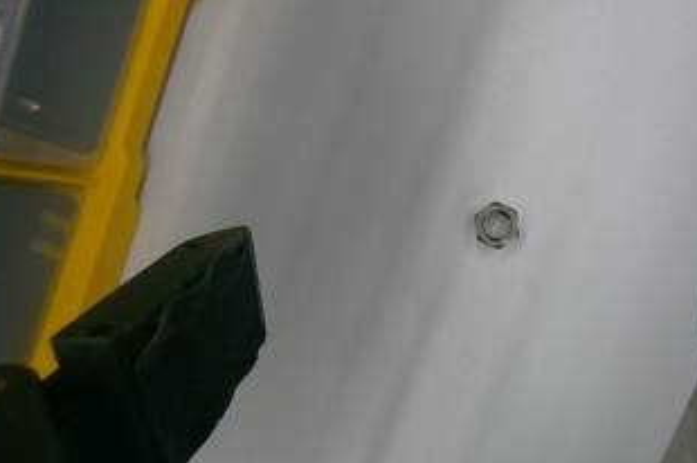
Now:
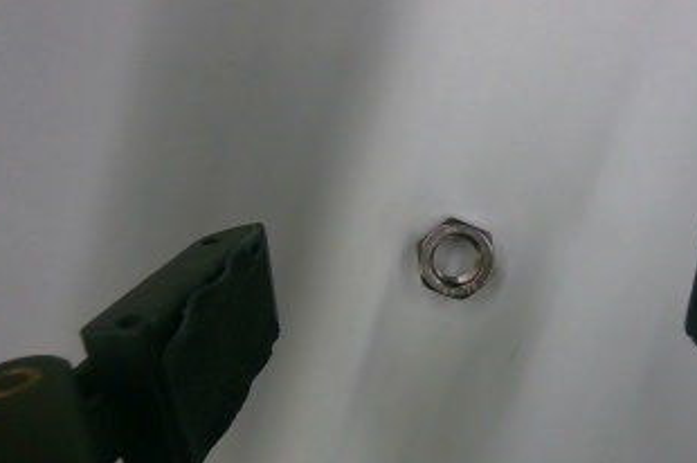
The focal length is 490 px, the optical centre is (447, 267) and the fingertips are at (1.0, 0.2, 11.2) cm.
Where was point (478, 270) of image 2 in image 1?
[509, 231]
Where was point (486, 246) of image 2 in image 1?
[513, 217]
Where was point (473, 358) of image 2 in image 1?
[504, 287]
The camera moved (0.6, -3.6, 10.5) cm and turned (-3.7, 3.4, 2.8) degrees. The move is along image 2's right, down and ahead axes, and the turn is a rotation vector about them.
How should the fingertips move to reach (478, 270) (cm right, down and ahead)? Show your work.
In image 1: (509, 231)
Lens distortion: small
With the camera's turn undone = (509, 231) rotated by (3.7, -3.4, -2.8) degrees = (477, 197)
Disparity in y = 197 - 270 = -73 px
Pixels from centre = 197 - 267 = -70 px
Depth = (focal length * move down - pixels from centre * move ahead) / disparity = (490 * (-3.6) - (-70) * 10.5) / (-73) = (-1764 - (-735)) / (-73) = -1029 / (-73) = 14.1 cm
Right of the camera = (x - centre x) * depth / focal length = (478 - 447) * 14.1 / 490 = 0.9 cm
Down from the camera = (y - centre y) * depth / focal length = (270 - 267) * 14.1 / 490 = 0.1 cm
From the fingertips = (right, down, depth) - fingertips = (0.9, 0.1, 14.1) - (1.0, 0.2, 11.2) = (-0.1, -0.1, 2.9) cm
Between the fingers? no
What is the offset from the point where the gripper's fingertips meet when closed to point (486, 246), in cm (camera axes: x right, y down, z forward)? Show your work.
In image 1: (513, 217)
Lens distortion: small
With the camera's turn undone = (513, 217) rotated by (3.7, -3.4, -2.8) degrees = (481, 183)
Disparity in y = 183 - 246 = -63 px
Pixels from centre = 183 - 267 = -84 px
Depth = (focal length * move down - pixels from centre * move ahead) / disparity = (490 * (-3.6) - (-84) * 10.5) / (-63) = (-1764 - (-882)) / (-63) = -882 / (-63) = 14.0 cm
Right of the camera = (x - centre x) * depth / focal length = (486 - 447) * 14.0 / 490 = 1.1 cm
Down from the camera = (y - centre y) * depth / focal length = (246 - 267) * 14.0 / 490 = -0.6 cm
From the fingertips = (right, down, depth) - fingertips = (1.1, -0.6, 14.0) - (1.0, 0.2, 11.2) = (0.1, -0.8, 2.8) cm
Between the fingers? no
